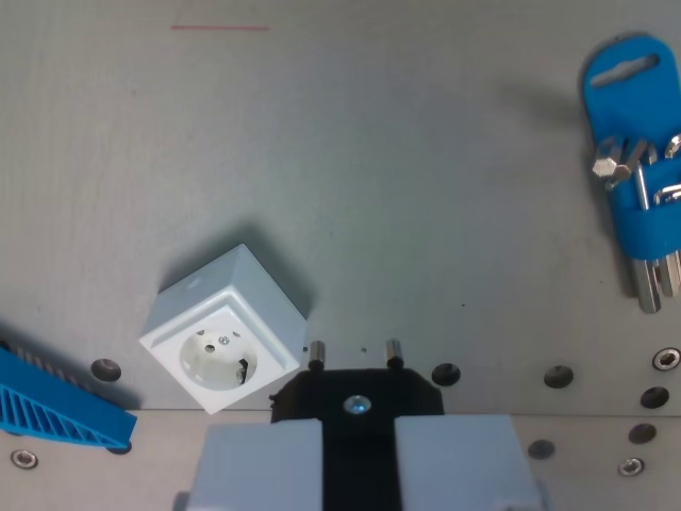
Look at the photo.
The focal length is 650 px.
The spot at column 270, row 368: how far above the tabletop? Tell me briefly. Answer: Its height is 5.0 cm.
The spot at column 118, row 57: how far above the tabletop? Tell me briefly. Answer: Its height is 0.0 cm.
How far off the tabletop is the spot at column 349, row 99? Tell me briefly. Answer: Its height is 0.0 cm.
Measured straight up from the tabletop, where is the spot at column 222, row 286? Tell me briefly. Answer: It's 4.1 cm up.
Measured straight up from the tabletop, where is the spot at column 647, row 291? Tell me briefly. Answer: Its height is 1.7 cm.
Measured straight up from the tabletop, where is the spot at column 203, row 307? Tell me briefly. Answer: Its height is 4.5 cm.
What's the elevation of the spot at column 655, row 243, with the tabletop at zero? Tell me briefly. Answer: It's 2.5 cm up.
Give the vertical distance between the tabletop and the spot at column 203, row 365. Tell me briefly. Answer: Its height is 3.9 cm.
